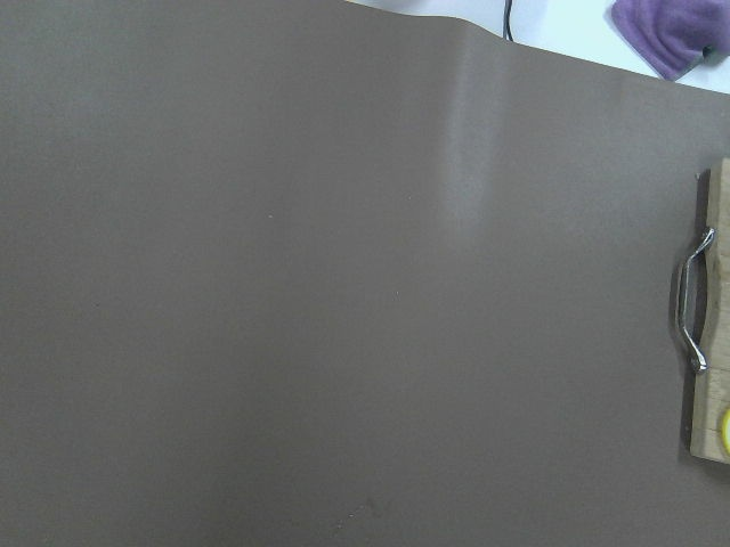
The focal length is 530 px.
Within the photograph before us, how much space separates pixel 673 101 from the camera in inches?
18.15

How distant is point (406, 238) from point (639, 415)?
0.219m

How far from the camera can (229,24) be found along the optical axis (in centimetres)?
46.7

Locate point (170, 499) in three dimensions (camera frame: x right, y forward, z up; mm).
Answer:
(-136, 370, -156)

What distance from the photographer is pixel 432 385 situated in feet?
1.298

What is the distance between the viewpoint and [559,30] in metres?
0.594

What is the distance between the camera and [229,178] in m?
0.431

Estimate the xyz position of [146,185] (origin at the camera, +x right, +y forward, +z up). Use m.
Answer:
(-0.176, 0.427, 0.074)

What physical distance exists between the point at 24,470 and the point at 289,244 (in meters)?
0.247

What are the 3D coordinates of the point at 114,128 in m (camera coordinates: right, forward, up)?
(-0.208, 0.439, 0.123)

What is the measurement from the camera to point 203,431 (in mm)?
382

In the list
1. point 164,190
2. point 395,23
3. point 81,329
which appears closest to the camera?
point 81,329

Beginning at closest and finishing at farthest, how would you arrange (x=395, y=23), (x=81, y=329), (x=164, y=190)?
(x=81, y=329) → (x=164, y=190) → (x=395, y=23)

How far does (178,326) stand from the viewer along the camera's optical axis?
15.76 inches

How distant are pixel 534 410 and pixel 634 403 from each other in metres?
0.077

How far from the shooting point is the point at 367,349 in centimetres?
40.1

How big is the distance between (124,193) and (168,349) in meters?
0.133

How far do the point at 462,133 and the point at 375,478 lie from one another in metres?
0.283

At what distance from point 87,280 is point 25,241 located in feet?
0.200

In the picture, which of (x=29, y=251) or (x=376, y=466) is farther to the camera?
(x=29, y=251)

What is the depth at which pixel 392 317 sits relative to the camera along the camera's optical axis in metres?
0.407

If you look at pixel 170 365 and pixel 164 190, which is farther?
pixel 164 190

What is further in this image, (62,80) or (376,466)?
(62,80)
